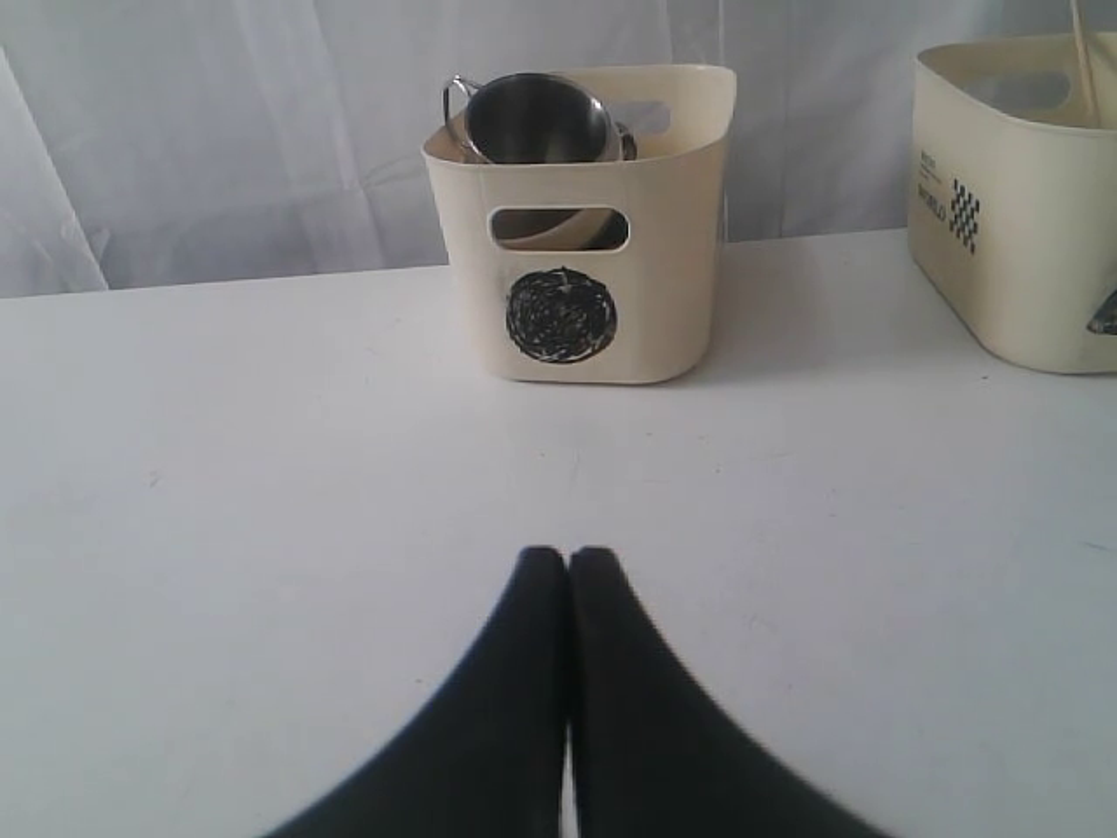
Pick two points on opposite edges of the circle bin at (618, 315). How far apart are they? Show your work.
Real size ≈ 15.8 cm
Edge pixels: (442, 224), (719, 224)
Size in the image = 719 − 442 = 277 px
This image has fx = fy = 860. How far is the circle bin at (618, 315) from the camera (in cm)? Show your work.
Depth = focal length × real size ÷ size in the image = 860 × 15.8 ÷ 277 = 49.1 cm
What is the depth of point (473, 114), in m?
0.494
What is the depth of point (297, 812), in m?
0.297
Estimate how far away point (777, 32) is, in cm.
69.9
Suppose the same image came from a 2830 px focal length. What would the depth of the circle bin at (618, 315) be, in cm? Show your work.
Depth = focal length × real size ÷ size in the image = 2830 × 15.8 ÷ 277 = 161.4 cm
